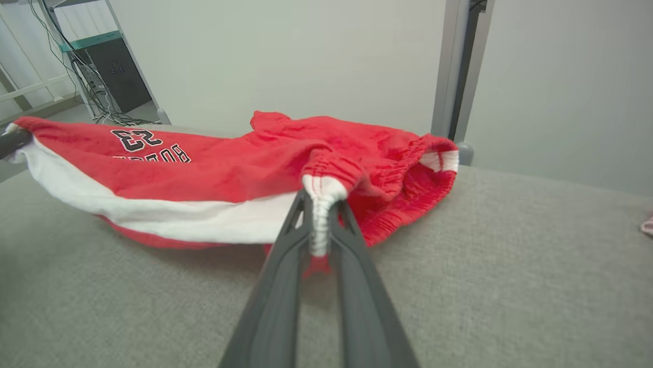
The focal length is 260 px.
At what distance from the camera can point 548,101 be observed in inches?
15.85

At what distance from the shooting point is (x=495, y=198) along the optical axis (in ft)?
0.702

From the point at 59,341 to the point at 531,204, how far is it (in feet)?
1.130

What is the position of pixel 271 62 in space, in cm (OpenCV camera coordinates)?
(-13.2, -29.2, 60.4)

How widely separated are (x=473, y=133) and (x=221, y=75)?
65.3 centimetres

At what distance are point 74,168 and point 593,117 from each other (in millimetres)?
646

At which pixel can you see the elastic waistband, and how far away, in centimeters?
(320, 203), 8.8 centimeters

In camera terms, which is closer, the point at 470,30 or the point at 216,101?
the point at 470,30

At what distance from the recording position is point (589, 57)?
34.8 centimetres

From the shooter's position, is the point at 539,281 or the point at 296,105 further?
the point at 296,105

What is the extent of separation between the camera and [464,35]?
414 mm

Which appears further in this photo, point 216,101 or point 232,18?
point 216,101

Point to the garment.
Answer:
[209, 168]

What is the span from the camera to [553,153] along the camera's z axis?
44.1 centimetres

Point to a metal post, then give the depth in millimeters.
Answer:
(454, 65), 442 millimeters

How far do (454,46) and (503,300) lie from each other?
0.429 metres

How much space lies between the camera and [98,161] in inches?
7.06

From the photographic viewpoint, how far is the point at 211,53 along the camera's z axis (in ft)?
2.218

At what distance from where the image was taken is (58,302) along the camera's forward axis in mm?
163

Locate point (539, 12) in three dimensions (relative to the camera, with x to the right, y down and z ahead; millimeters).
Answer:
(305, -244, 347)
